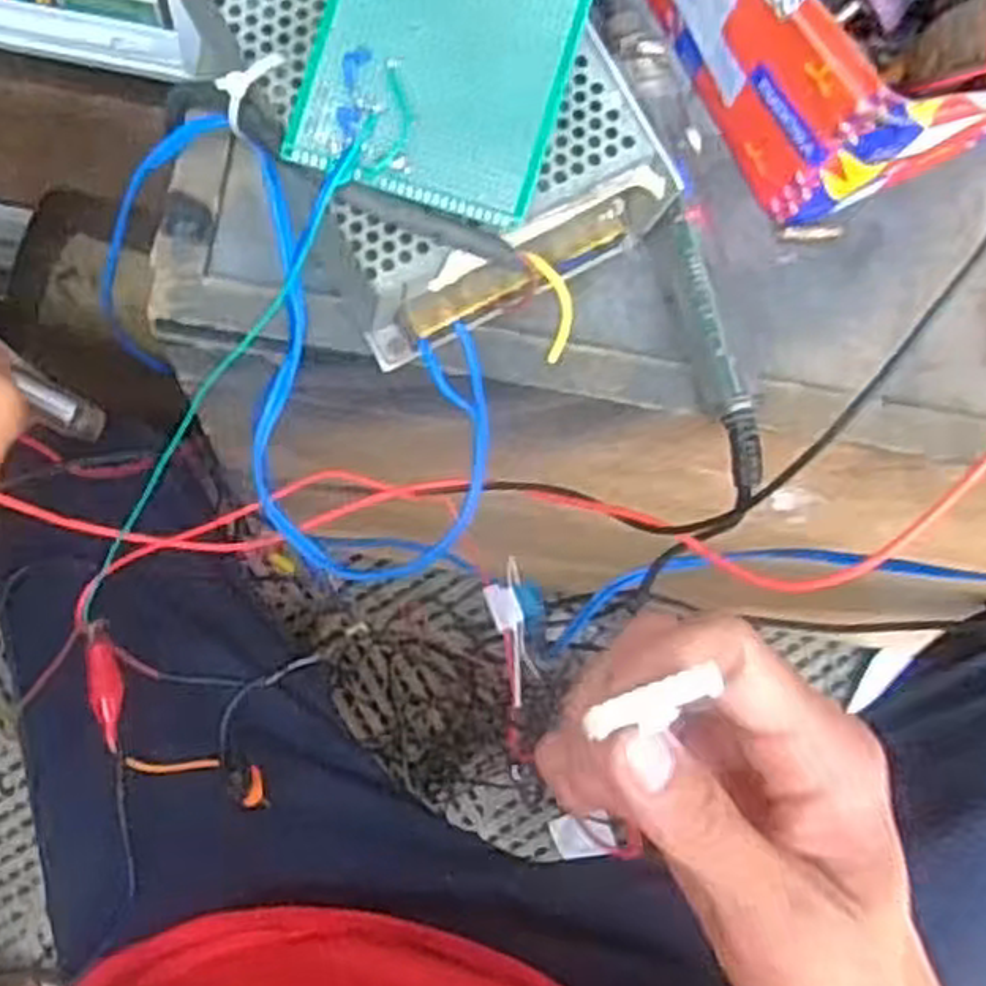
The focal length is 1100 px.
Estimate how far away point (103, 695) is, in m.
0.50
